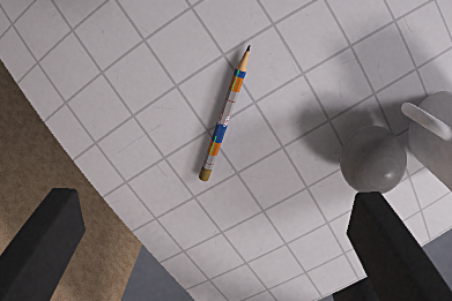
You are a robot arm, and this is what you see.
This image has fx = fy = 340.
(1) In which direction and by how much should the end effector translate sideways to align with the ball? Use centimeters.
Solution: right: 11.4 centimeters
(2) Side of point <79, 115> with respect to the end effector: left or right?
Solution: left
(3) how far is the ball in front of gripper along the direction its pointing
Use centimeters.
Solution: roughly 10.1 centimeters
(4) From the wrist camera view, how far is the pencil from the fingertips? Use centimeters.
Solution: roughly 15.1 centimeters
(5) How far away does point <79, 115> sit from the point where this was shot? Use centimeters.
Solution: roughly 28.7 centimeters
